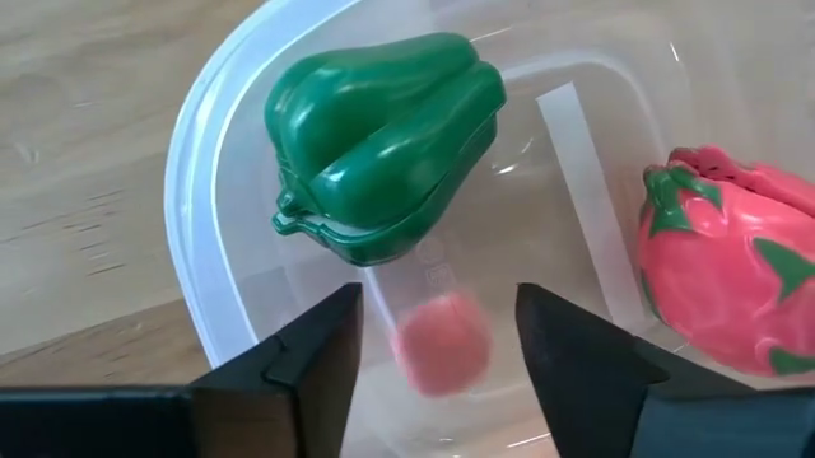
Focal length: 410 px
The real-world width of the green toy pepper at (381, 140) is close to 0.049 m.
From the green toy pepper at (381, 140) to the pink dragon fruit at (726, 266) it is 0.083 m.
